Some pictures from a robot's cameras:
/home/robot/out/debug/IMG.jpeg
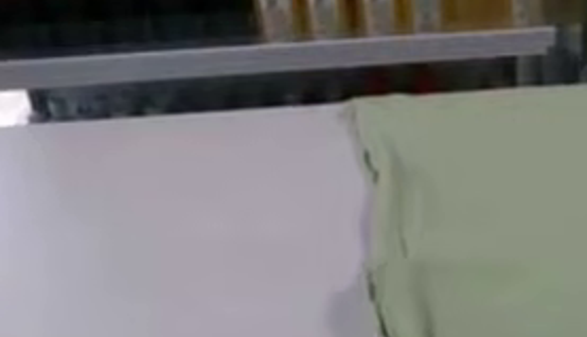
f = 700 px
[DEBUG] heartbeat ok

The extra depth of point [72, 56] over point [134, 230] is sixty-nine centimetres.
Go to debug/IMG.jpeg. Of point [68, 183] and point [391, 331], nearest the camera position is point [391, 331].
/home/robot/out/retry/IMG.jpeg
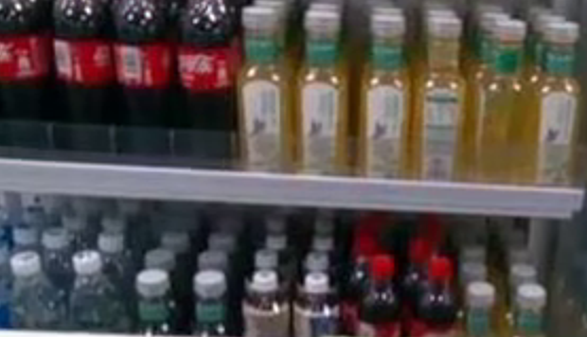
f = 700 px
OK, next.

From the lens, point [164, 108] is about eighty-nine centimetres away.
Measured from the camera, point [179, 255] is one hundred three centimetres away.
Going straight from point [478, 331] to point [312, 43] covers forty-three centimetres.
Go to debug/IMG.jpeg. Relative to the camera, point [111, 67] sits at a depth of one hundred seven centimetres.
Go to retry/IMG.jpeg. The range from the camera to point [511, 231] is one hundred eight centimetres.
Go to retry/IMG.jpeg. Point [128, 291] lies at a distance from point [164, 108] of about twenty-six centimetres.
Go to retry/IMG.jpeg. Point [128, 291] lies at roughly ninety-nine centimetres from the camera.
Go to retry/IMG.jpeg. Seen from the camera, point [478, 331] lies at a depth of ninety-one centimetres.
